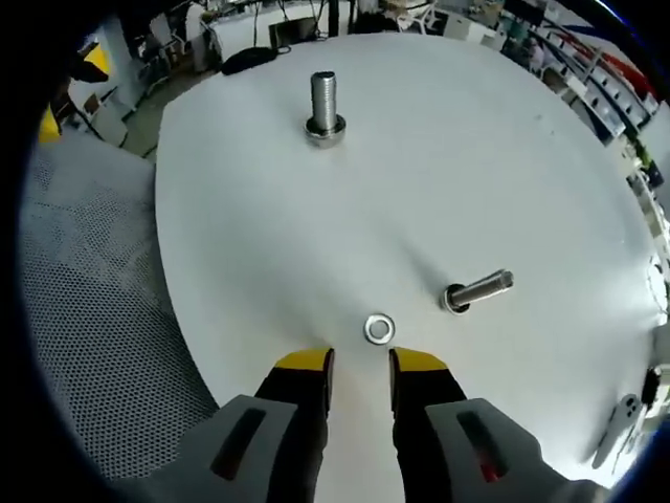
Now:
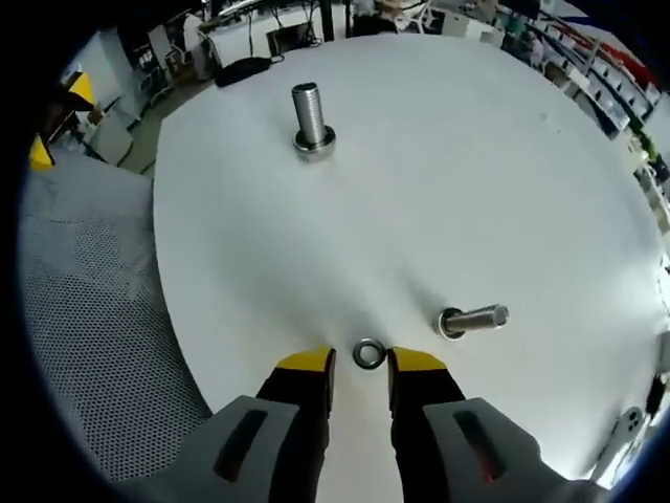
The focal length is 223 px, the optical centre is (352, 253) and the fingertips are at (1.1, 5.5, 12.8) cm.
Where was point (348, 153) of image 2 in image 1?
[356, 142]
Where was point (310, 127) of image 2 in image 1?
[323, 114]
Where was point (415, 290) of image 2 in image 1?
[420, 268]
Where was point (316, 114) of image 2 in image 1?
[331, 102]
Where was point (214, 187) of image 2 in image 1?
[221, 169]
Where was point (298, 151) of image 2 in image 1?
[309, 137]
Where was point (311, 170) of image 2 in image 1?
[321, 156]
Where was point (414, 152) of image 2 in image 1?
[418, 145]
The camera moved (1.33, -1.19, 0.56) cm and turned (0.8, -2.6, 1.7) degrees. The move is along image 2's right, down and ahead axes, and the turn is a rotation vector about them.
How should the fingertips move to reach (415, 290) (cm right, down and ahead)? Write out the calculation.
Same point in image 1: (420, 268)
Lens distortion: small
With the camera's turn undone = (420, 268) rotated by (-0.8, 2.6, -1.7) degrees = (432, 269)
Shift in y = 269 − 290 = -21 px
Pixels from centre = 269 − 253 = 16 px
Depth = (focal length × move down − pixels from centre × move ahead) / shift = (223 × (-1.19) − 16 × 0.56) / (-21) = (-265.37 − 8.96) / (-21) = -274.33 / (-21) = 13.1 cm
Right of the camera = (x − centre x) × depth / focal length = (415 − 352) × 13.1 / 223 = 3.7 cm
Down from the camera = (y − centre y) × depth / focal length = (290 − 253) × 13.1 / 223 = 2.2 cm
From the fingertips = (right, down, depth) − fingertips = (3.7, 2.2, 13.1) − (1.1, 5.5, 12.8) = (2.6, -3.3, 0.3) cm
Would closing now pinch that exact spot? no
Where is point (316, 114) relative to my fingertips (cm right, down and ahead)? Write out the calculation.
Same point in image 1: (331, 102)
Lens distortion: noticeable, but triangulation still works here
With the camera's turn undone = (331, 102) rotated by (-0.8, 2.6, -1.7) degrees = (337, 108)
Shift in x = 337 − 316 = 21 px
Pixels from centre = 337 − 352 = -15 px
Depth = (focal length × move right − pixels from centre × move ahead) / shift = (223 × 1.33 − (-15) × 0.56) / 21 = (296.59 − (-8.4)) / 21 = 304.99 / 21 = 14.5 cm
Right of the camera ≈ -2.7 cm
Down from the camera ≈ -10.7 cm
From the fingertips = (right, down, depth) − fingertips = (-2.7, -10.7, 14.5) − (1.1, 5.5, 12.8) = (-3.8, -16.2, 1.7) cm
Would closing now pinch that exact spot? no
